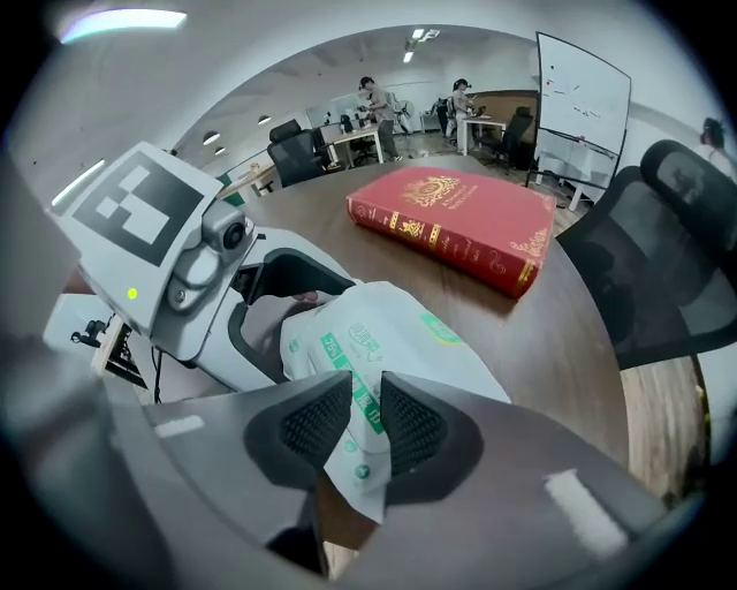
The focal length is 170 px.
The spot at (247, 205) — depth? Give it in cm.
around 69.3 centimeters
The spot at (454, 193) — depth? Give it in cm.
around 21.6 centimeters
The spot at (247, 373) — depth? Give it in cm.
around 8.5 centimeters
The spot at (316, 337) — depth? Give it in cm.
around 13.6 centimeters
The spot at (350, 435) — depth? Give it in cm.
around 8.5 centimeters
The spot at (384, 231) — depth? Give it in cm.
around 24.8 centimeters
